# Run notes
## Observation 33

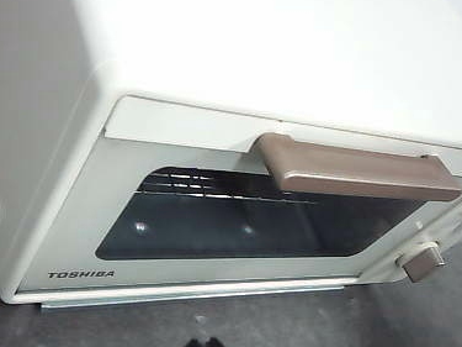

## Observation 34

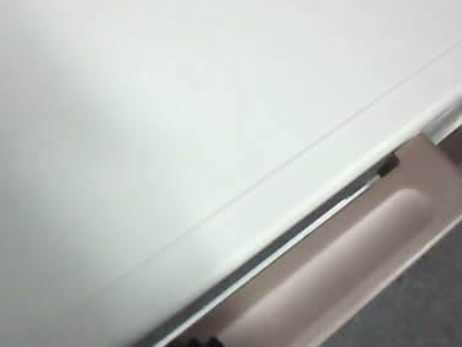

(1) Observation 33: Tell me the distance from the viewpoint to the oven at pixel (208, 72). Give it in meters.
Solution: 0.243m, roughly.
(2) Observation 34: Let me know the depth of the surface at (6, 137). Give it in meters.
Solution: I'd estimate 0.109m.
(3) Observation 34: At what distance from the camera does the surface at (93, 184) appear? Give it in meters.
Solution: I'd estimate 0.112m.
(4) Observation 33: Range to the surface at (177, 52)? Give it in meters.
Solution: 0.240m from the camera.
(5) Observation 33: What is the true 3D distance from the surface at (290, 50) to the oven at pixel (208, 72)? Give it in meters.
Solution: Straight line: 0.070m.
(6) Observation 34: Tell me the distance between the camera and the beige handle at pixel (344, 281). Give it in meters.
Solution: Looks like 0.142m.
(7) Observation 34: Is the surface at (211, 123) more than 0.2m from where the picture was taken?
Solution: no
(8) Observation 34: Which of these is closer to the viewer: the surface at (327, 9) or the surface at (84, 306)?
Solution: The surface at (84, 306) sits closer.
